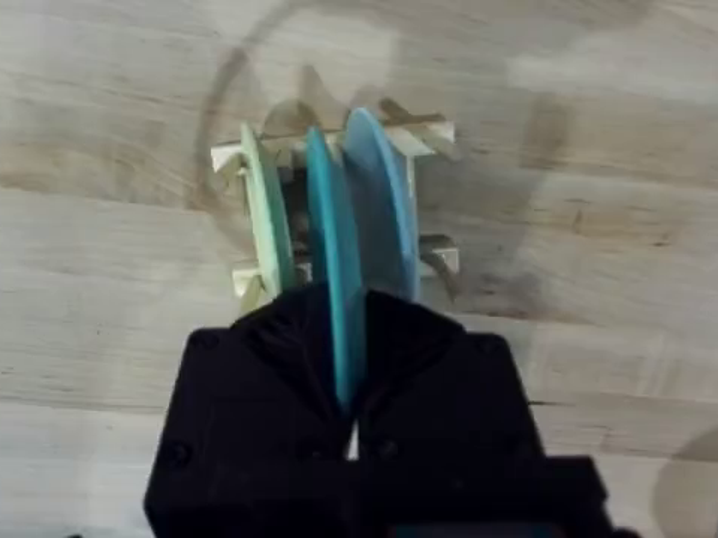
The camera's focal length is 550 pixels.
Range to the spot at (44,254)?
About 304 mm from the camera.
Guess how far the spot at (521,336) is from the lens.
It's about 341 mm away.
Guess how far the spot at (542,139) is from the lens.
301 mm.
